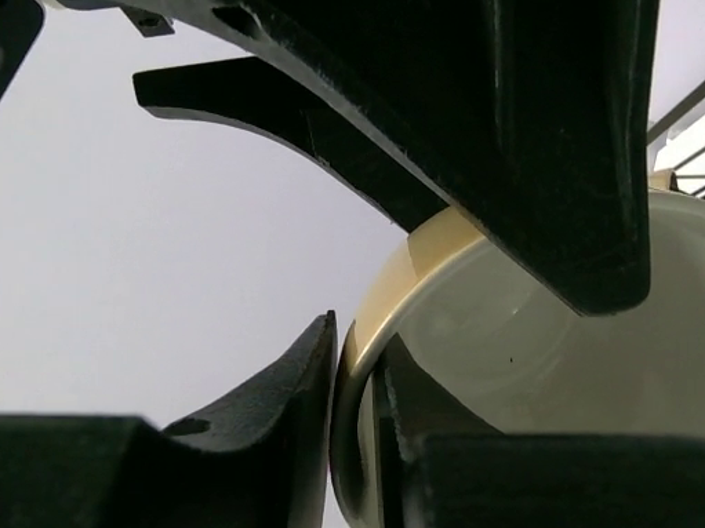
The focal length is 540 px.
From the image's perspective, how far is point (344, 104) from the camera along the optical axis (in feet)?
0.275

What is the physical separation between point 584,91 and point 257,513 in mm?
79

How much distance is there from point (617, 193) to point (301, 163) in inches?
22.75

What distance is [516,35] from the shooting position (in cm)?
8.3

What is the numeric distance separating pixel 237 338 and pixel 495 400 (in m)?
0.498

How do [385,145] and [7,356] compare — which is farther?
[7,356]

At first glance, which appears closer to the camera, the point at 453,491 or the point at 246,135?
the point at 453,491

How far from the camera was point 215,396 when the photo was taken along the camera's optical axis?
618 mm

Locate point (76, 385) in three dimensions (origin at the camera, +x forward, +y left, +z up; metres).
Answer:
(0.579, 0.291, -0.128)

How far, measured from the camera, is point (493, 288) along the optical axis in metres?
0.158

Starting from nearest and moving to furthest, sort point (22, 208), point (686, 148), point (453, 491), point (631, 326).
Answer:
point (453, 491) → point (631, 326) → point (686, 148) → point (22, 208)

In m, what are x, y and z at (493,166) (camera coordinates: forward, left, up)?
(0.085, -0.022, 0.016)

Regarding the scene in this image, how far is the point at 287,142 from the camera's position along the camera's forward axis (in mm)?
161

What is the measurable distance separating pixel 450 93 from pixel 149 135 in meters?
0.541

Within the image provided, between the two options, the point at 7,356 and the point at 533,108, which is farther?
the point at 7,356

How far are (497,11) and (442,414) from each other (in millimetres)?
62

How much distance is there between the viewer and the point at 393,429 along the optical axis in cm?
7.4

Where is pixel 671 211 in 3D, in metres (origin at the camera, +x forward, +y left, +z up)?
(0.116, -0.071, 0.012)

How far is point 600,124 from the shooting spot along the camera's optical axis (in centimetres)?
8.8

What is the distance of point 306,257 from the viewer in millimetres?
655

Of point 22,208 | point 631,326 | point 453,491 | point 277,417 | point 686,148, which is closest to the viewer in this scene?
point 453,491

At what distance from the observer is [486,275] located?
156 millimetres
